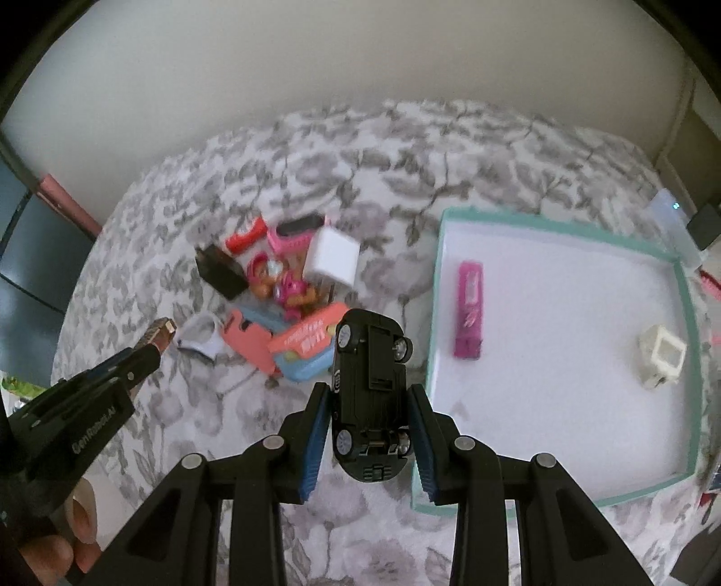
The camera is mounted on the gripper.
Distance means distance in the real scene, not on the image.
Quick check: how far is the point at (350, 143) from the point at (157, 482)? 50.1 centimeters.
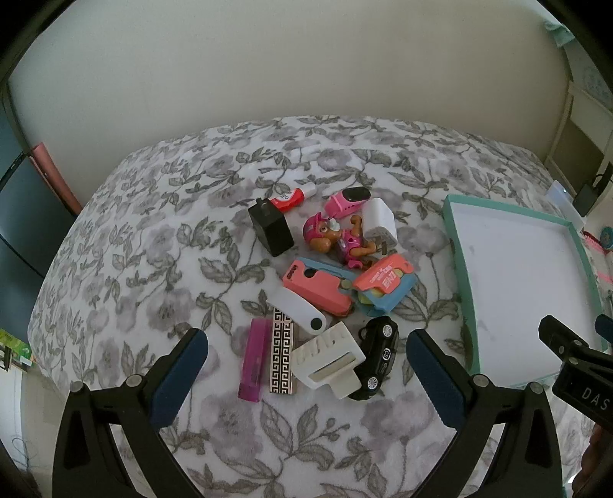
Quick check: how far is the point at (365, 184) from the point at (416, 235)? 11.0 centimeters.
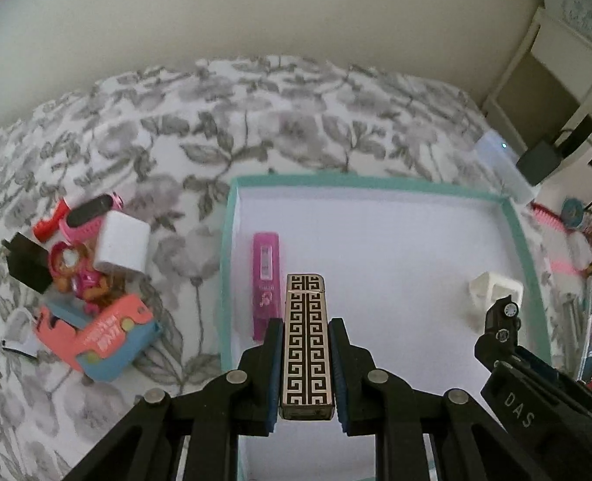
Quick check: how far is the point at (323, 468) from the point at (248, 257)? 17.3 centimeters.
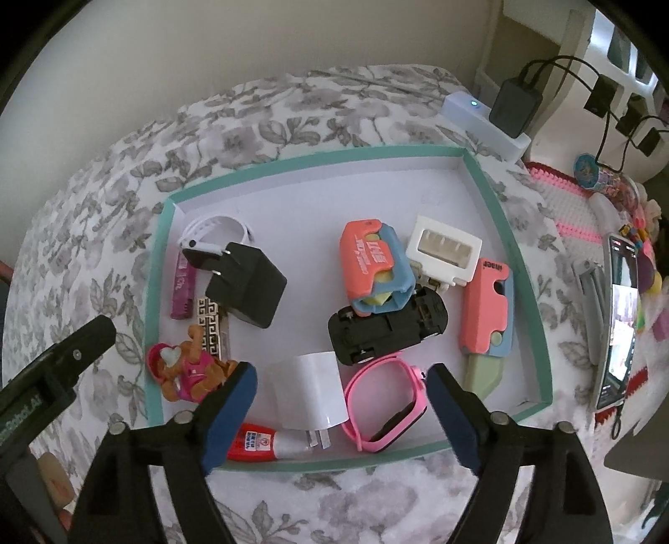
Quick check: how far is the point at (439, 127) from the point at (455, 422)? 31.4 centimeters.
